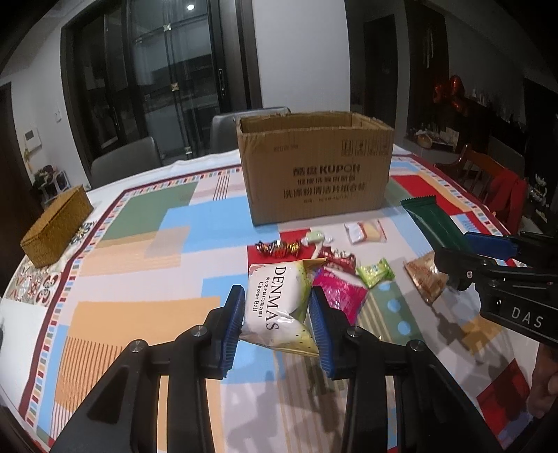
Depth estimate for the light green packet near 375,276, please. Tell me briefly.
=> About 23.4 centimeters from the camera.
How far back from the lens is the open cardboard box near 314,174? Tell me briefly.
=> Somewhere near 28.9 centimeters.
Verify: the gold-red candy near 277,248 has smaller depth from the camera than the pink packet near 344,296.
=> no
Check whether the surface at 215,290 lies at a greater depth than the surface at 108,125.
=> no
Measure the straight-line distance from the light green packet near 375,276 to the pink packet near 344,296. Tell me briefly.
=> Roughly 6.4 centimeters in a straight line.
In this picture, how far from the camera is the surface at 425,275? Tell me briefly.
=> About 21.6 centimeters.
Report the depth value at the surface at 188,356. Tell me briefly.
=> Close to 5.8 centimeters.
